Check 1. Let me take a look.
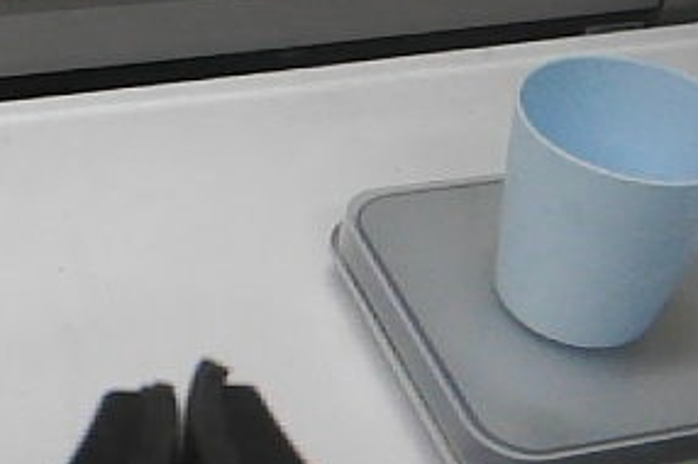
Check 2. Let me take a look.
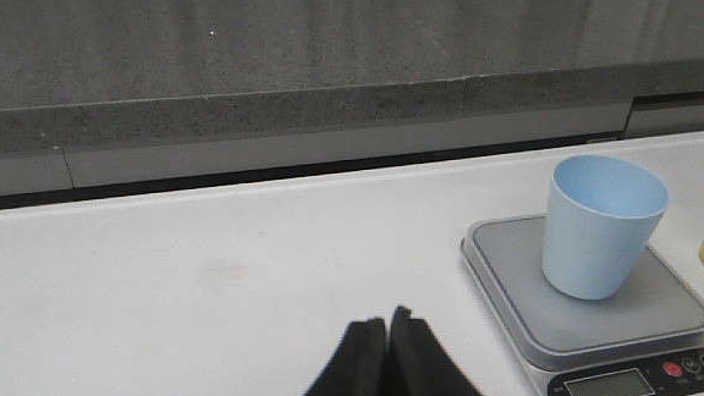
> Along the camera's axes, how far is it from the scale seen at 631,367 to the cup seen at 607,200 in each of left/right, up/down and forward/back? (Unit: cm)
left by 0.5 cm / up by 11.1 cm / forward by 2.8 cm
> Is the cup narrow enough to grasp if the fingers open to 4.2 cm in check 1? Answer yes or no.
no
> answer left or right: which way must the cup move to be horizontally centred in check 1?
left
